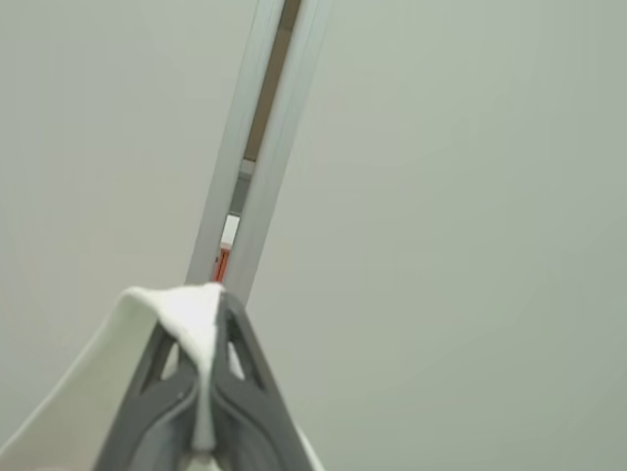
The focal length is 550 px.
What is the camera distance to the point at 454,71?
0.776 meters

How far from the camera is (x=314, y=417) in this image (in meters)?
0.742

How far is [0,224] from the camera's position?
0.564 metres

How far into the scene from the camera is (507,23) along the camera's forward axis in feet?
2.629

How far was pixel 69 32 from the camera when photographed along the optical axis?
0.582 m

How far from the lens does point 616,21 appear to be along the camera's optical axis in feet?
2.864

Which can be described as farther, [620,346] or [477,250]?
[620,346]

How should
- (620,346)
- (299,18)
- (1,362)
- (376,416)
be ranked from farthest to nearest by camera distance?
(620,346)
(376,416)
(299,18)
(1,362)

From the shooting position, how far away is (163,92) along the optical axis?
2.076 feet

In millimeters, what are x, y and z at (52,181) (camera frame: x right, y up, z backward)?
(-298, 66, -586)

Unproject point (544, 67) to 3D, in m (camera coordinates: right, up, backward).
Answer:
(0.301, 0.224, -0.831)

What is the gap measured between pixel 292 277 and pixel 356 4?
34.2cm

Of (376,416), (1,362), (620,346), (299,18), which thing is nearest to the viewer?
(1,362)

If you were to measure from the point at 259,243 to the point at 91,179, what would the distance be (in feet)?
0.728

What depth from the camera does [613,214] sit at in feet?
2.971

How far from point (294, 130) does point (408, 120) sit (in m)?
0.156

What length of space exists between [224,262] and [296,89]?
230 mm

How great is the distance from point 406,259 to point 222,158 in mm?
286

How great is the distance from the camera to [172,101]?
0.638 m

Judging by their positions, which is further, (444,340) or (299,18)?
(444,340)

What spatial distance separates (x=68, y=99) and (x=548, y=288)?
714 mm

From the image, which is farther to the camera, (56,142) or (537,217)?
(537,217)

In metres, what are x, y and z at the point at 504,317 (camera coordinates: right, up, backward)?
(0.267, -0.119, -0.849)
